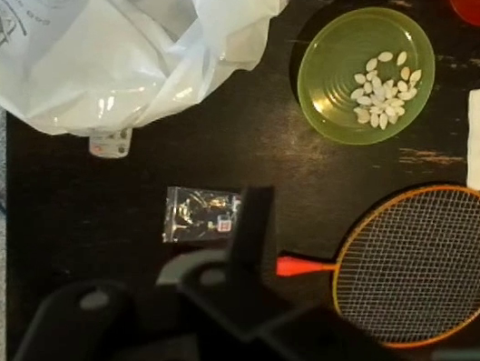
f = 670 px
What would you say the width of the green bowl at x=374, y=31 is in inches? A rough figure will do. Answer: about 7 inches
Of the green bowl at x=374, y=31 and the racket at x=418, y=267, which one is farther from the camera? Answer: the racket
